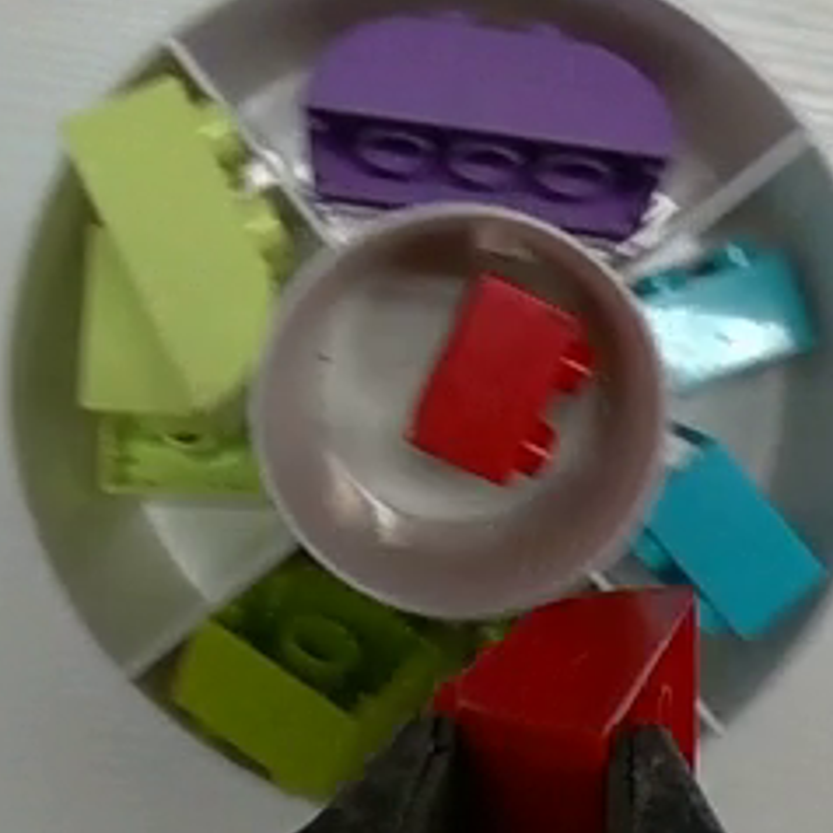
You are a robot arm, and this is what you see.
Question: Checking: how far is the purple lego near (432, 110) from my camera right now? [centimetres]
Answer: 22.7 centimetres

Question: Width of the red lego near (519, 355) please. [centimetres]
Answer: 1.8 centimetres

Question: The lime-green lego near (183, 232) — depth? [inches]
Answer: 8.0 inches

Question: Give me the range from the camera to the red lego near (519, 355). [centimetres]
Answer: 21.8 centimetres

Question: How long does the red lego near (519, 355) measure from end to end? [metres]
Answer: 0.030 metres

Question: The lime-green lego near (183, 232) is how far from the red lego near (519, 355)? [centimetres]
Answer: 5.4 centimetres

